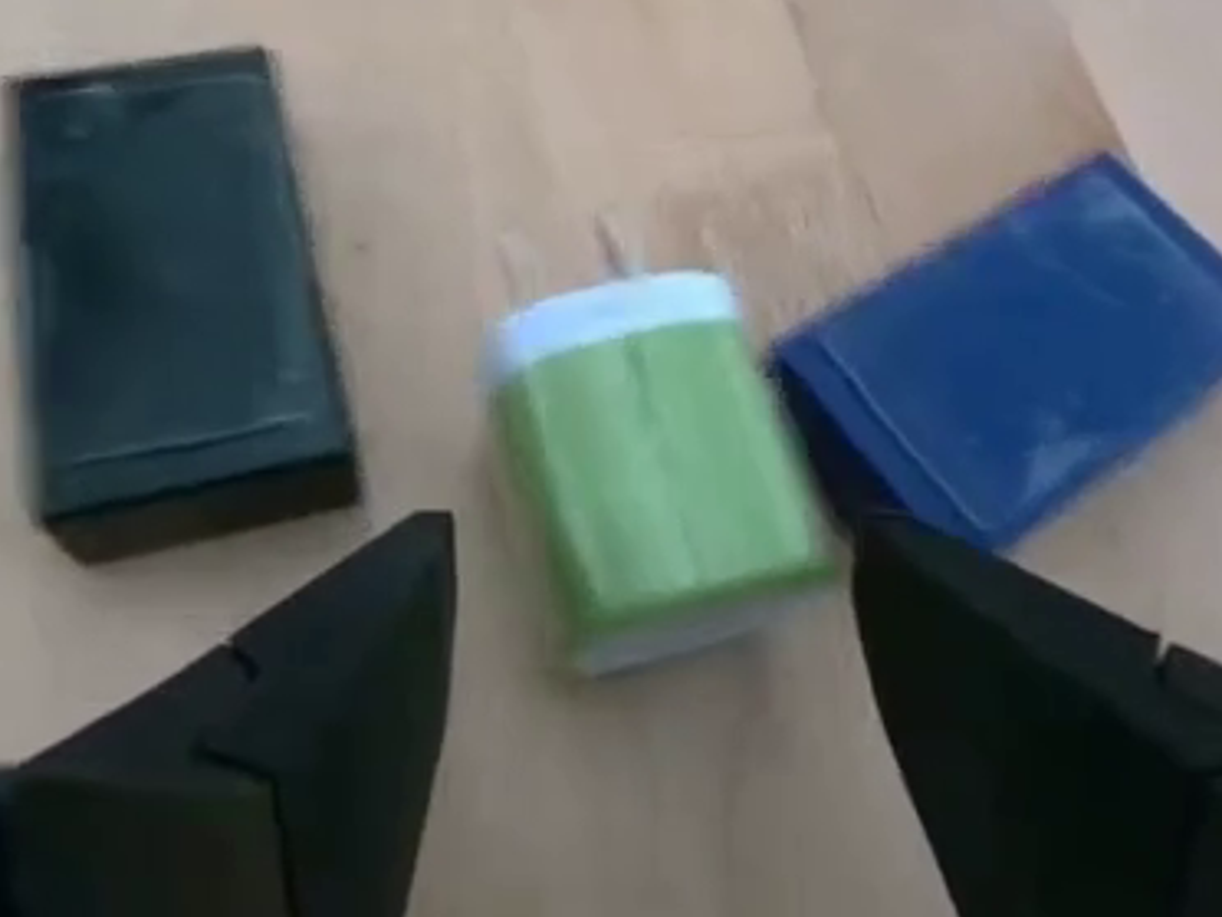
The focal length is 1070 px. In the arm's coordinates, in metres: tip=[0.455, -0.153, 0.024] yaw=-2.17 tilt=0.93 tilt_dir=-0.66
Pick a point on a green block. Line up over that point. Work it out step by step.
Green block: pixel (652, 448)
Where the gripper would land: (653, 552)
Error right in the image ≈ -0.001 m
Error up in the image ≈ 0.007 m
Image right, in the arm's axes = (cos(yaw), sin(yaw)) = (cos(-2.17), sin(-2.17)) = (-0.564, -0.826)
Image up, in the arm's axes = (-sin(yaw), cos(yaw)) = (0.826, -0.564)
Move = error right × image right + error up × image up = -0.001 × (-0.564, -0.826) + 0.007 × (0.826, -0.564) = (0.006, -0.003) m
Target = tip + move = (0.455, -0.153) + (0.006, -0.003) = (0.461, -0.156) m
Distance to move = √(0.006² + (-0.003)²) = 0.007 m
Lined up before the move (within 0.02 m)? 0.007 < 0.02, so yes
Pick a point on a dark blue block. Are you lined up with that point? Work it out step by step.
Dark blue block: pixel (993, 376)
Where the gripper would land: (653, 552)
Error right in the image ≈ 0.041 m
Error up in the image ≈ 0.024 m
Image right, in the arm's axes = (cos(yaw), sin(yaw)) = (cos(-2.17), sin(-2.17)) = (-0.564, -0.826)
Image up, in the arm's axes = (-sin(yaw), cos(yaw)) = (0.826, -0.564)
Move = error right × image right + error up × image up = 0.041 × (-0.564, -0.826) + 0.024 × (0.826, -0.564) = (-0.003, -0.047) m
Target = tip + move = (0.455, -0.153) + (-0.003, -0.047) = (0.452, -0.200) m
Distance to move = √((-0.003)² + (-0.047)²) = 0.047 m
Lined up (within 0.02 m)? 0.047 ≥ 0.02, so no
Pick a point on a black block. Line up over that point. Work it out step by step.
Black block: pixel (192, 428)
Where the gripper would land: (653, 552)
Error right in the image ≈ -0.050 m
Error up in the image ≈ 0.013 m
Image right, in the arm's axes = (cos(yaw), sin(yaw)) = (cos(-2.17), sin(-2.17)) = (-0.564, -0.826)
Image up, in the arm's axes = (-sin(yaw), cos(yaw)) = (0.826, -0.564)
Move = error right × image right + error up × image up = -0.050 × (-0.564, -0.826) + 0.013 × (0.826, -0.564) = (0.039, 0.034) m
Target = tip + move = (0.455, -0.153) + (0.039, 0.034) = (0.494, -0.119) m
Distance to move = √(0.039² + 0.034²) = 0.052 m
Lined up before the move (within 0.02 m)? 0.052 ≥ 0.02, so no
